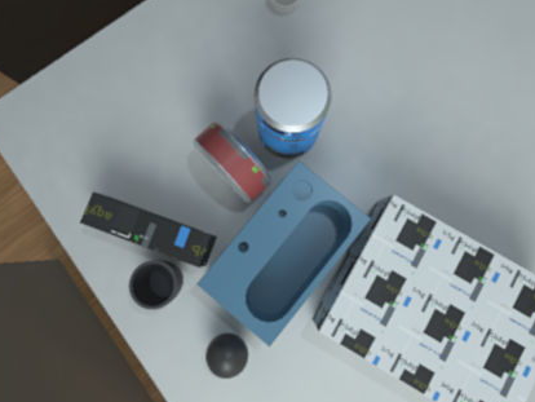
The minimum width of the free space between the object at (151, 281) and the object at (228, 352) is 5.5 cm.
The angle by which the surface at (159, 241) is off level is 0°.
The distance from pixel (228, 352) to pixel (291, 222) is 13.7 cm.
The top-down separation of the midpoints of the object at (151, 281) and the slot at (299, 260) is 14.0 cm.
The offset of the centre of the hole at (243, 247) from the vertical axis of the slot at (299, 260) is 5.4 cm.
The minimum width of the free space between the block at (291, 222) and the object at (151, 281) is 2.0 cm.
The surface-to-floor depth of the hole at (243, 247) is 1.4 cm.
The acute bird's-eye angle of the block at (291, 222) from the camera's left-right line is 50°.
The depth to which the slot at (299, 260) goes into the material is 5.0 cm.
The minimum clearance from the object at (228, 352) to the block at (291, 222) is 1.9 cm.
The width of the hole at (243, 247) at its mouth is 1.0 cm.
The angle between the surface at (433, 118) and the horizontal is 0°.
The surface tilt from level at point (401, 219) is 0°.
